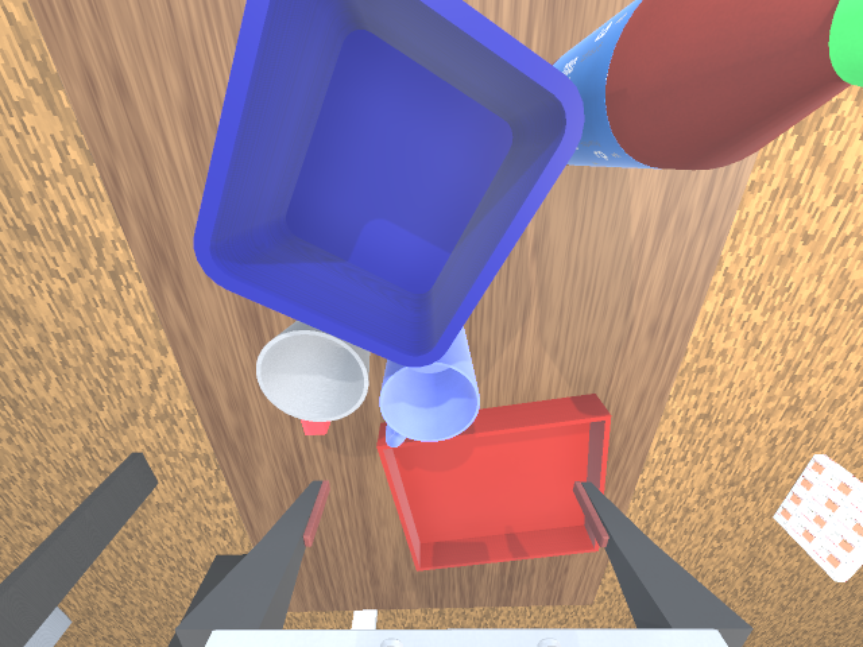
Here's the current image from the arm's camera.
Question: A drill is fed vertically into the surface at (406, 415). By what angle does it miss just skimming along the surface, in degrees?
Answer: approximately 0 degrees

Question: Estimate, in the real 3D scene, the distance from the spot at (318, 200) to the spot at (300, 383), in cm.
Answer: approximately 14.3 centimeters

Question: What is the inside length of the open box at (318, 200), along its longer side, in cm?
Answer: approximately 14.5 centimeters

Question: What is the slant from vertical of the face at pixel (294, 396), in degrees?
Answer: approximately 8 degrees

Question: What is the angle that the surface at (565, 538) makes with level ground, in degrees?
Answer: approximately 90 degrees

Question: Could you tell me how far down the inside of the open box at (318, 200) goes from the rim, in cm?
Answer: approximately 10.2 centimeters

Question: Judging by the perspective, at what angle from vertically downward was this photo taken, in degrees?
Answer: approximately 26 degrees

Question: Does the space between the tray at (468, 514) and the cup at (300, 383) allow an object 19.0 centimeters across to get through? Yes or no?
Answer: no

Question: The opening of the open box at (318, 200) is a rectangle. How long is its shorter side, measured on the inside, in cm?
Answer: approximately 12.8 centimeters

